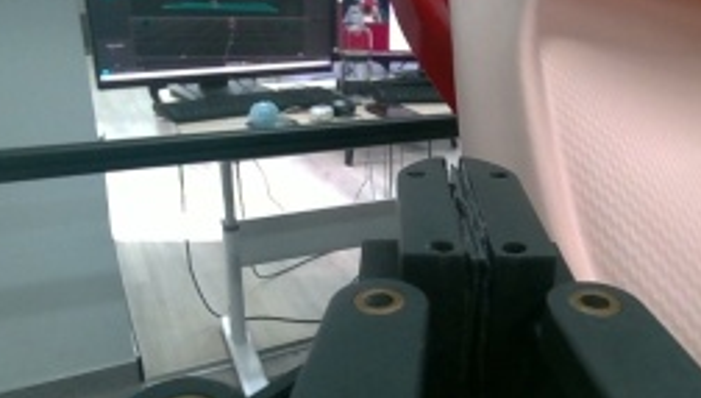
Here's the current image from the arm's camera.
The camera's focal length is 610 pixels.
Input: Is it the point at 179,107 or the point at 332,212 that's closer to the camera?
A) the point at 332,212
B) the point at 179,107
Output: B
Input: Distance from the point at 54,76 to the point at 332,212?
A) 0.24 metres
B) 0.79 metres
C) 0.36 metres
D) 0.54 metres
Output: B
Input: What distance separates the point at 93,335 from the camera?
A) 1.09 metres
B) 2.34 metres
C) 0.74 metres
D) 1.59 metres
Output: D
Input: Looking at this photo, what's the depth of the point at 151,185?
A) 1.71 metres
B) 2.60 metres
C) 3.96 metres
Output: A
